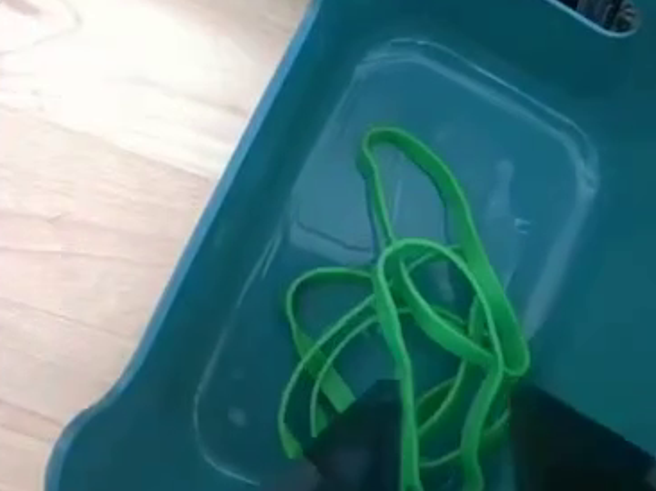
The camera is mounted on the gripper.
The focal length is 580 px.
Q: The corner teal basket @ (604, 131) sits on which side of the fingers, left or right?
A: Measured against the claw, the corner teal basket @ (604, 131) lies right.
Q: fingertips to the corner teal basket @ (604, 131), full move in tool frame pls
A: The TCP reaches the corner teal basket @ (604, 131) after a tool-frame translation of 1.7 in to the right, 1.7 in up and 2.9 in forward.
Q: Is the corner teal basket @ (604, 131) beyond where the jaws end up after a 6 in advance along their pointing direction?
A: nope
